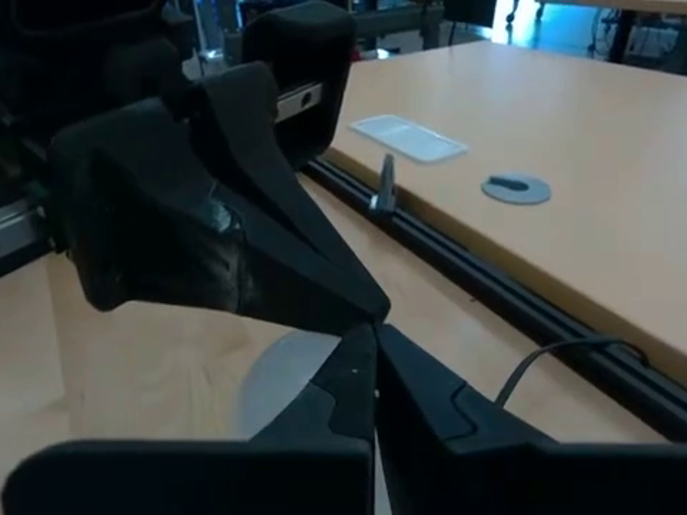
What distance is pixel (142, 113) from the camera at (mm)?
105 millimeters
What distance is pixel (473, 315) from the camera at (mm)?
350 millimeters
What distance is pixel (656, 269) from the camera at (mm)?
384 millimeters
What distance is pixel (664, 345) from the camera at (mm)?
319 millimeters
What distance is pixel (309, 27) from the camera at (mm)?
154 millimeters
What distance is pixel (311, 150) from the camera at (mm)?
201 millimeters
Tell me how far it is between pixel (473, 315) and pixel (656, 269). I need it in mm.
164 millimeters
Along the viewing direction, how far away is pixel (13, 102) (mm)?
110 millimeters
